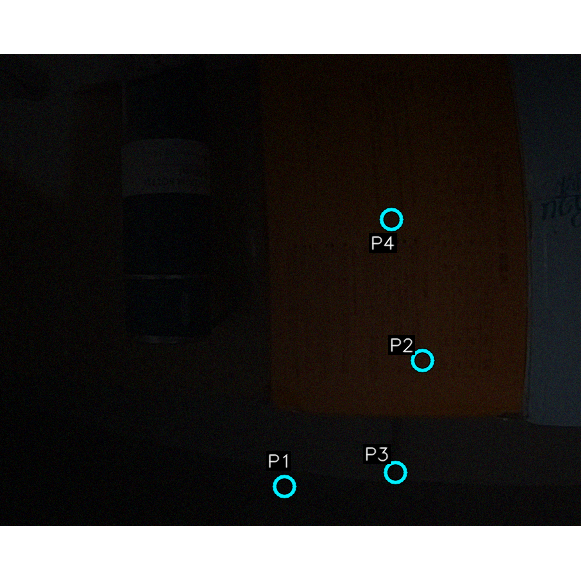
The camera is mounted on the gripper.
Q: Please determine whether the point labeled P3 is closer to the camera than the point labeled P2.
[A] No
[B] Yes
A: [A] No
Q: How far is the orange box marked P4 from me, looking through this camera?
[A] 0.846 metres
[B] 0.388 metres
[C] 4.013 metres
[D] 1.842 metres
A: [B] 0.388 metres
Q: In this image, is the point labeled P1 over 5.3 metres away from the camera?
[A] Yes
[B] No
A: [B] No
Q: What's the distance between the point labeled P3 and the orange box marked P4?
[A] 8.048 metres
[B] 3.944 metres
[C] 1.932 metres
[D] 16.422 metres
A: [B] 3.944 metres
